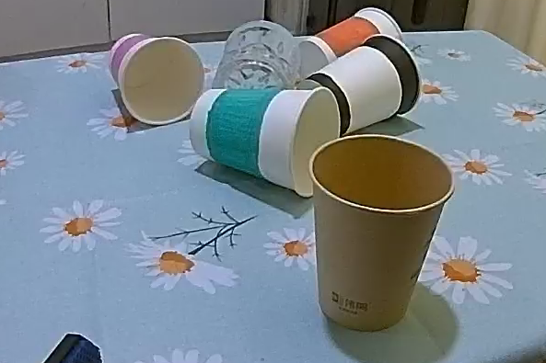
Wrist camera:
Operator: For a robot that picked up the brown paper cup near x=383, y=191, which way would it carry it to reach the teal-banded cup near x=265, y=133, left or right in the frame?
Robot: left
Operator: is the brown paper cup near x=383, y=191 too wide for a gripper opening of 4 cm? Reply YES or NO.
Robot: YES.
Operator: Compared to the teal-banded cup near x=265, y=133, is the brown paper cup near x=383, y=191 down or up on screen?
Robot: down
